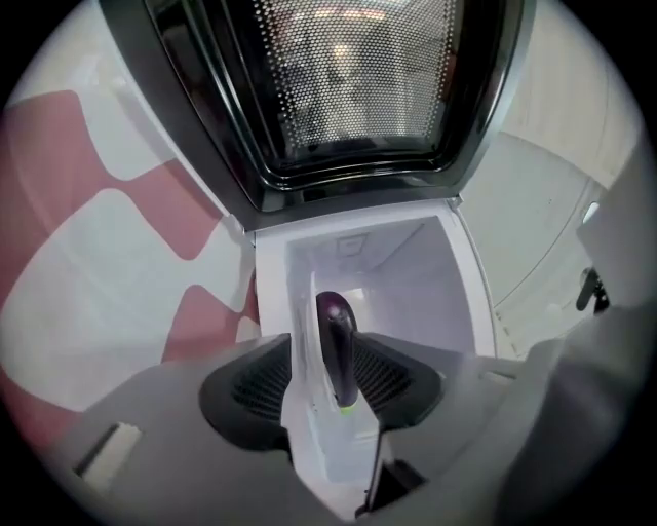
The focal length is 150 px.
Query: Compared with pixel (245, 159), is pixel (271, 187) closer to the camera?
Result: no
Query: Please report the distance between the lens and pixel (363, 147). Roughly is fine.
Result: Maybe 95 mm.
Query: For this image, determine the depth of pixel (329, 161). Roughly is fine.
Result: About 102 mm from the camera.
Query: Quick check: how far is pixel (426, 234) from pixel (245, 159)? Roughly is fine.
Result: Best guess: 199 mm.
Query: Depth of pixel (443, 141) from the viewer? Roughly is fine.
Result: Maybe 87 mm.
